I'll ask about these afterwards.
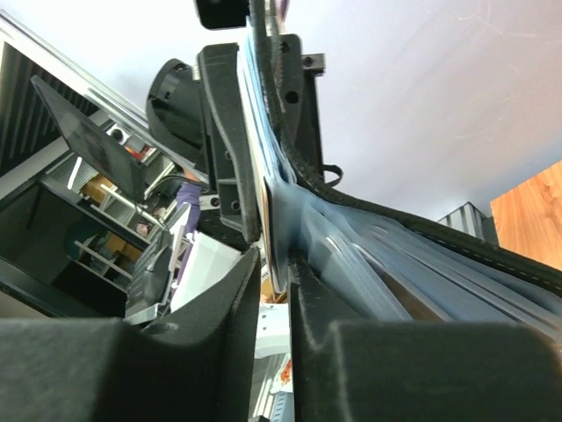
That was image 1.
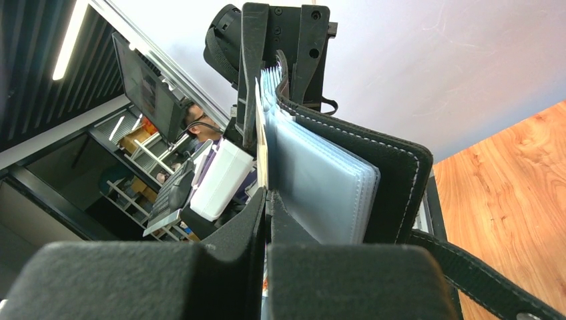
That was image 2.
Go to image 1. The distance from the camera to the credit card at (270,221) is 14.6 centimetres.
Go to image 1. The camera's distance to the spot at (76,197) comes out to 420.0 centimetres.
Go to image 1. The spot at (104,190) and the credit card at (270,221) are 443.1 centimetres apart.
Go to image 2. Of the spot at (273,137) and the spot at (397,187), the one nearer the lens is the spot at (397,187).
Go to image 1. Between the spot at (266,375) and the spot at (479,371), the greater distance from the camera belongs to the spot at (266,375).
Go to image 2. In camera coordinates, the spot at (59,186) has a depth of 384.0 centimetres.
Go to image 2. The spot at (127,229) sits 412.0 centimetres from the camera.
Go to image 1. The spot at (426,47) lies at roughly 52.9 centimetres from the camera.
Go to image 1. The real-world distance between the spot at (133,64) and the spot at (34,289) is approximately 375.4 centimetres.
